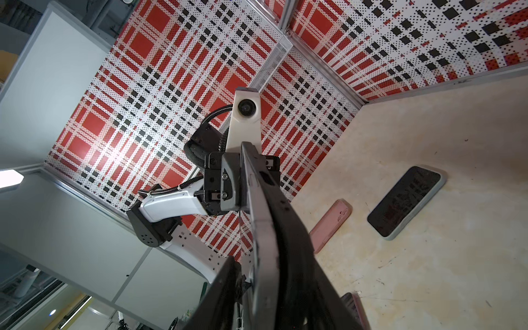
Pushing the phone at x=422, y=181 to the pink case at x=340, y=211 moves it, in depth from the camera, farther
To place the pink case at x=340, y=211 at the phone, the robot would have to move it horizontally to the right in the image.
